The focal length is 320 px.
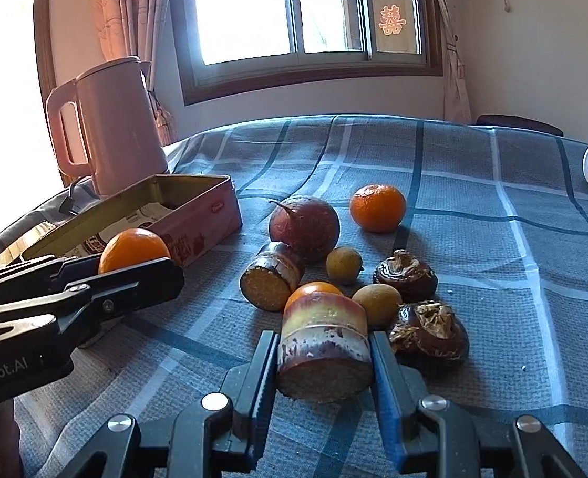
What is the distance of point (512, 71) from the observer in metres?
1.731

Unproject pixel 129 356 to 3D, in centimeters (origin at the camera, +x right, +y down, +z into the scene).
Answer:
(-10.7, 7.3, 17.8)

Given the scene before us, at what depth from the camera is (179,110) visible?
1155 millimetres

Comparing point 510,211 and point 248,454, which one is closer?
point 248,454

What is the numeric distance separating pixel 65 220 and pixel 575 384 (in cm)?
64.3

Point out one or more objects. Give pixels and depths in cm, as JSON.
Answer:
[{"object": "kettle", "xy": [117, 121], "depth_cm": 43.9}, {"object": "tablecloth", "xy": [554, 315], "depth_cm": 14.8}]

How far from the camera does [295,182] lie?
0.405 meters

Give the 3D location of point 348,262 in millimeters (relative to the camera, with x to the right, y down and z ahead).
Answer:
(35, 15, 207)

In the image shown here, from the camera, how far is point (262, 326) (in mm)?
190

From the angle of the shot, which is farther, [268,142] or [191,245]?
[268,142]

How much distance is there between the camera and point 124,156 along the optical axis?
462mm

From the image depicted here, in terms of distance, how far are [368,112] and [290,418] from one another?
183.4cm

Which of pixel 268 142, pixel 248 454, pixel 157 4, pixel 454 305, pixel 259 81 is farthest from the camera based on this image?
pixel 259 81

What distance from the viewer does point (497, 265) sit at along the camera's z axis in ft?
0.668

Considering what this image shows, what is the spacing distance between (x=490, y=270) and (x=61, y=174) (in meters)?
1.343

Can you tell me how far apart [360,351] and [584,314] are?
175mm

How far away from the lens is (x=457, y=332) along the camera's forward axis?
13.3 cm

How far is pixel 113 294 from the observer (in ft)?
0.357
